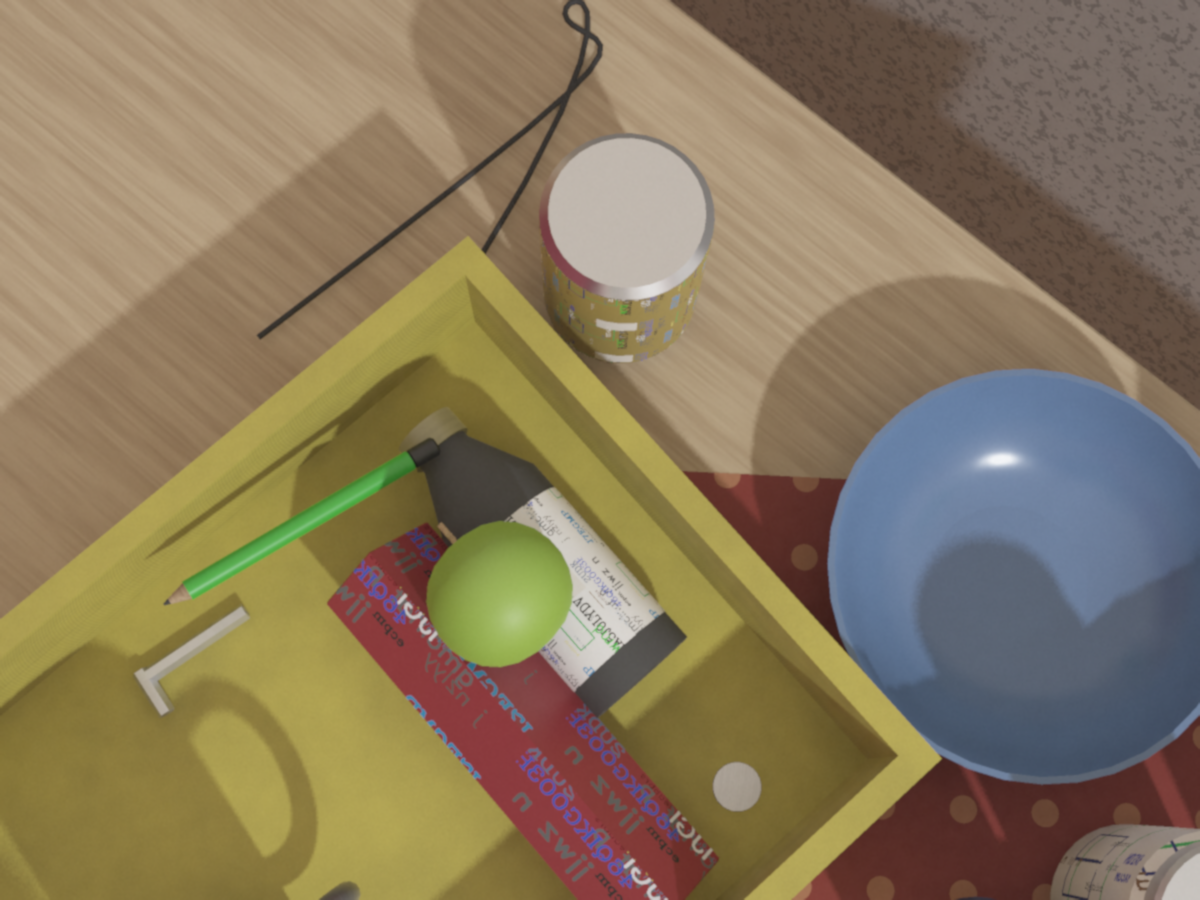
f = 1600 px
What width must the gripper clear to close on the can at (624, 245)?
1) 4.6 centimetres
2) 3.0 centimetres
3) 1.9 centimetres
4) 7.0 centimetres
4)
